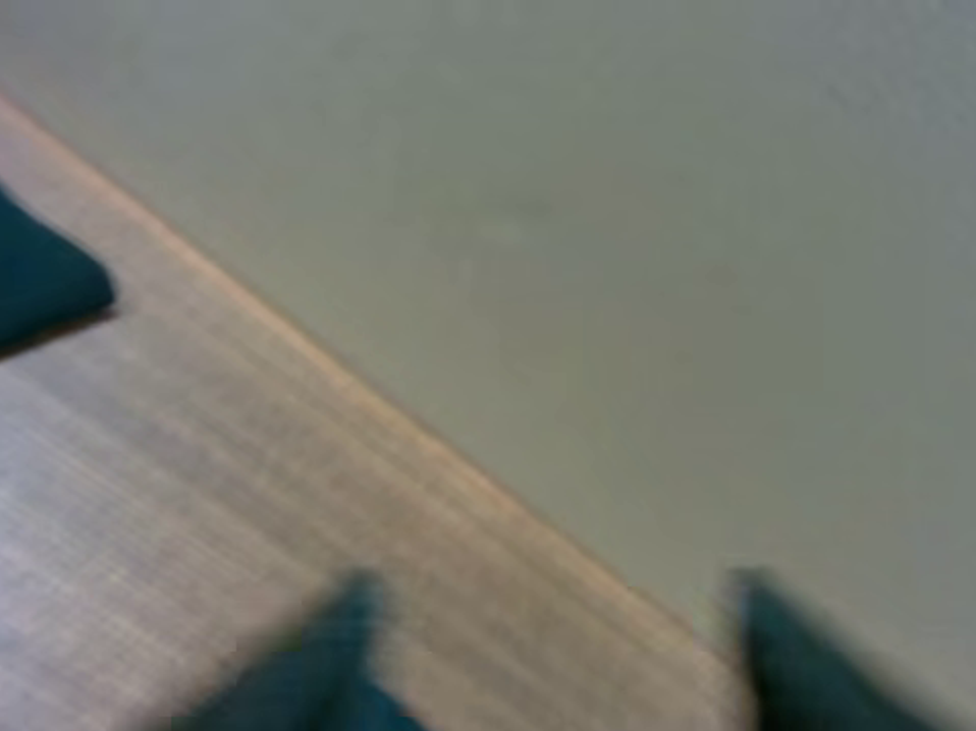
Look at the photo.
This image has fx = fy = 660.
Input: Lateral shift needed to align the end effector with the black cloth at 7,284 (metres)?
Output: 0.203 metres to the left
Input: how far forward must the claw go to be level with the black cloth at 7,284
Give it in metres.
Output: roughly 0.157 metres
